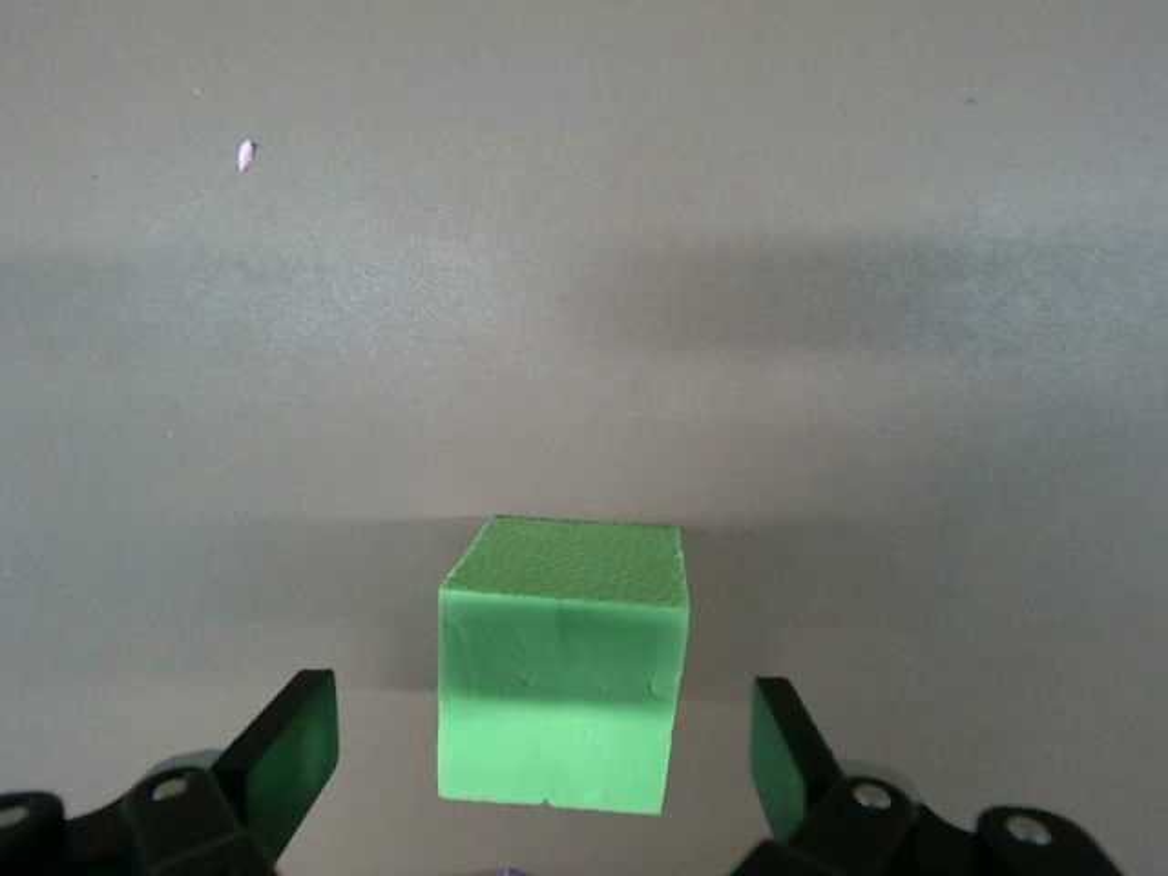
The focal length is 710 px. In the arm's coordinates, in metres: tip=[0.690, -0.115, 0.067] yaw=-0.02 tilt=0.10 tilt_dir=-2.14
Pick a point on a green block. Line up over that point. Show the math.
Green block: at (566, 615)
Where the gripper would land: (551, 686)
Gap right in the picture ≈ 0.005 m
Gap up in the picture ≈ 0.020 m
Picture right, in the arm's axes = (cos(yaw), sin(yaw)) = (cos(-0.02), sin(-0.02)) = (1.000, -0.020)
Picture up, in the arm's axes = (-sin(yaw), cos(yaw)) = (0.020, 1.000)
Move = gap right × picture right + gap up × picture up = 0.005 × (1.000, -0.020) + 0.020 × (0.020, 1.000) = (0.005, 0.020) m
Goal = tip + move = (0.690, -0.115) + (0.005, 0.020) = (0.695, -0.095) m
Distance to move = √(0.005² + 0.020²) = 0.021 m
Already lined up (within 0.02 m)? 0.021 ≥ 0.02, so no
